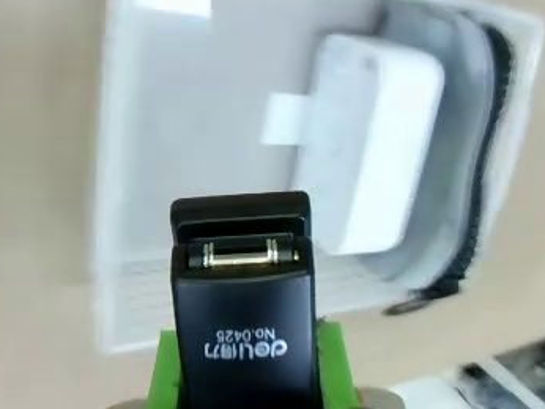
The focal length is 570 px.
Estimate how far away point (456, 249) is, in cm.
34.7
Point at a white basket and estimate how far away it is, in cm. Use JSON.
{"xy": [115, 139], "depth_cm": 33.3}
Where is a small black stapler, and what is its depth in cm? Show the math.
Position in the image: (241, 282)
Opposite edges: (183, 380), (318, 370)
Size in pixels = sqrt((318 - 183)**2 + (380 - 370)**2) = 135 px
Real size ~ 2.9 cm
Distance from the camera = focal length * real size / size in pixels = 570 * 2.9 / 135 = 12.2 cm
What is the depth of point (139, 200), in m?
0.359
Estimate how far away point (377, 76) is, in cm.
30.7
